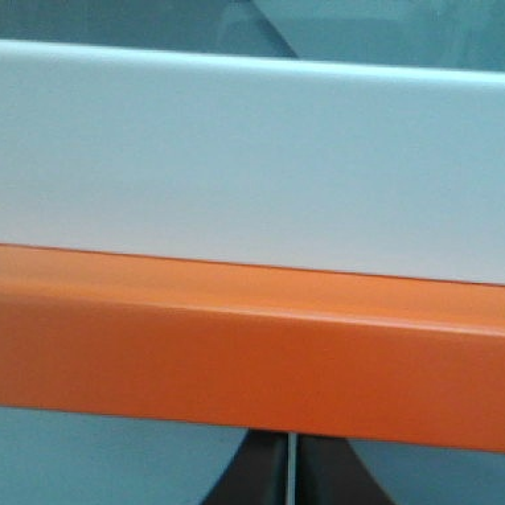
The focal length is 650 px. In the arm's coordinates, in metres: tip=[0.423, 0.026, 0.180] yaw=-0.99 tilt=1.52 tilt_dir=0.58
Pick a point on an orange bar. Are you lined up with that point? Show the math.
Orange bar: pixel (292, 358)
Where the gripper would land if lowered vertically: (295, 460)
Error right in the image ≈ -0.002 m
Error up in the image ≈ -0.011 m, after correcting for the viewing angle (in raw pixels, the point is above the landing spot)
Image right, in the arm's axes = (cos(yaw), sin(yaw)) = (cos(-0.99), sin(-0.99)) = (0.549, -0.836)
Image up, in the arm's axes = (-sin(yaw), cos(yaw)) = (0.836, 0.549)
Move = error right × image right + error up × image up = -0.002 × (0.549, -0.836) + (-0.011) × (0.836, 0.549) = (-0.010, -0.004) m
New position = tip + move = (0.423, 0.026) + (-0.010, -0.004) = (0.413, 0.022) m
Length of the move = √((-0.010)² + (-0.004)²) = 0.011 m
Lined up (within 0.02 m)? 0.011 < 0.02, so yes
